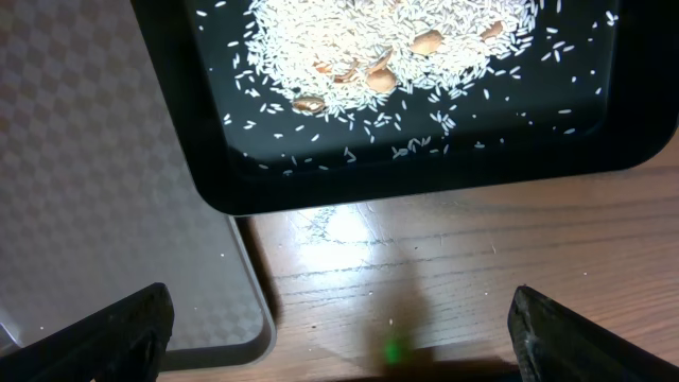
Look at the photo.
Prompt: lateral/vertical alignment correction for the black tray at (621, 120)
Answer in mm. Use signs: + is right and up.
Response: [171, 24]

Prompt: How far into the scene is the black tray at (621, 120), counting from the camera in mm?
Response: 205

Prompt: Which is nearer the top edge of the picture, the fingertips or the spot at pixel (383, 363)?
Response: the fingertips

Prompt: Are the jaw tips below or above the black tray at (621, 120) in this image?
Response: below

